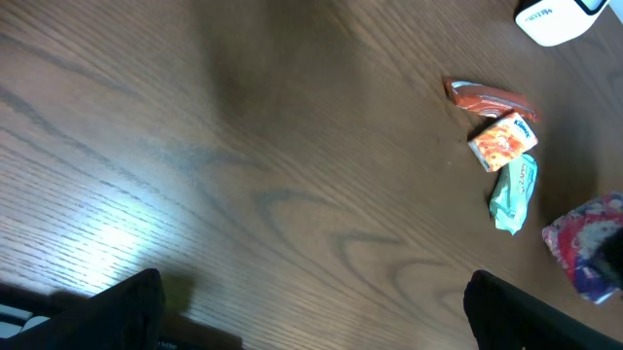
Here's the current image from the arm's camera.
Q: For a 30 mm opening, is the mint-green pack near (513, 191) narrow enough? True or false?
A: false
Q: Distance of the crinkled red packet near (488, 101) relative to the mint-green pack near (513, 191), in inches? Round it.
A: about 5 in
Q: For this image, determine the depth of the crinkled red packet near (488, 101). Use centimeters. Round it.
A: about 42 cm
